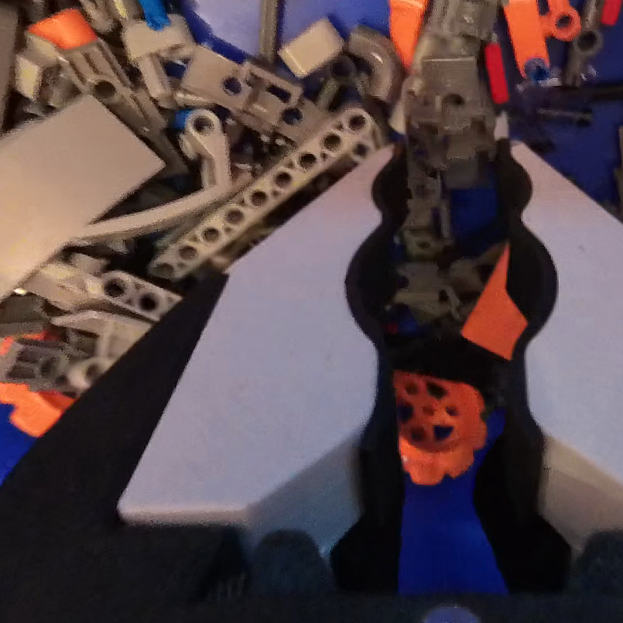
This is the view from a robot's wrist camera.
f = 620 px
Could you estimate how far the spot at pixel (480,293) is from the camera? Measure in cm. 18.4 centimeters
What's nearer the camera in this picture, the spot at pixel (314,114) or the spot at pixel (214,419)? The spot at pixel (214,419)
Need depth of the spot at pixel (491,246) from the camera. Measure in cm. 17.9 centimeters
